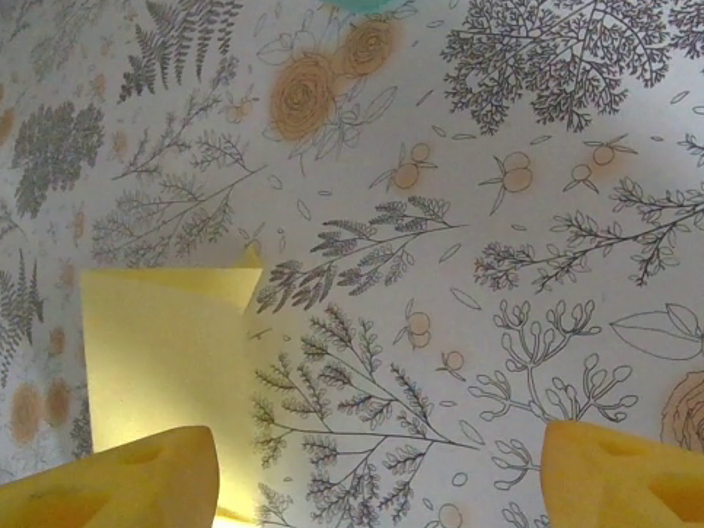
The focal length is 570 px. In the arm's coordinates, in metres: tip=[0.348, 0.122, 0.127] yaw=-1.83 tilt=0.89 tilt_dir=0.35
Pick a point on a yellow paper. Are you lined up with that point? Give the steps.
Yellow paper: at (169, 366)
Where the gripper would land if lowered straight down: (581, 413)
Offset right in the picture ≈ -0.170 m
Offset up in the picture ≈ 0.020 m
Picture right, in the arm's axes = (cos(yaw), sin(yaw)) = (cos(-1.83), sin(-1.83)) = (-0.256, -0.967)
Picture up, in the arm's axes = (-sin(yaw), cos(yaw)) = (0.967, -0.256)
Move = offset right × picture right + offset up × picture up = -0.170 × (-0.256, -0.967) + 0.020 × (0.967, -0.256) = (0.063, 0.159) m
New position = tip + move = (0.348, 0.122) + (0.063, 0.159) = (0.411, 0.281) m
Length of the move = √(0.063² + 0.159²) = 0.171 m
Lined up (within 0.02 m)? 0.171 ≥ 0.02, so no
